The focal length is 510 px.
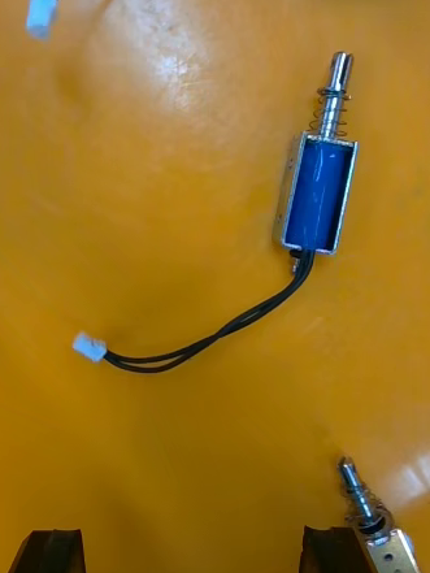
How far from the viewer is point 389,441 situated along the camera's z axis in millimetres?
163

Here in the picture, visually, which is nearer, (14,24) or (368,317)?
(14,24)

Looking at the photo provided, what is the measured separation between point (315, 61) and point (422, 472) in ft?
0.43

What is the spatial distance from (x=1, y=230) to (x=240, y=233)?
68mm

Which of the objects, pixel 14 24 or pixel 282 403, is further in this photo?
pixel 282 403

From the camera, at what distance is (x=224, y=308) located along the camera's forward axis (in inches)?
5.98

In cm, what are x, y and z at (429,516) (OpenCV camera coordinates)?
(7.1, 7.6, 16.8)

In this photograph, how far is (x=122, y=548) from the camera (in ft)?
0.53

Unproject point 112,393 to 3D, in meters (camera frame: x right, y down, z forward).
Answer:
(-0.031, 0.032, 0.153)

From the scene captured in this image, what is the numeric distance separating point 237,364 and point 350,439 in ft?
0.15

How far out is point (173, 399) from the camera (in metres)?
0.15

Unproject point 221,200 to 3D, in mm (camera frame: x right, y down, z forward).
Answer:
(2, -24, 147)

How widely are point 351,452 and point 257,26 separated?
12.9cm

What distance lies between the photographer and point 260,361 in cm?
15.5

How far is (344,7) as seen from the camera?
0.465 ft

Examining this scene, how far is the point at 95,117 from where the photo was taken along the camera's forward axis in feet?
0.46

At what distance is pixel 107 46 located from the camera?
0.14 meters

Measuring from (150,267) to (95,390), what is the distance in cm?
4.1

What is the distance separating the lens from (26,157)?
0.463 feet

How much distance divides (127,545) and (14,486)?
4.1 centimetres
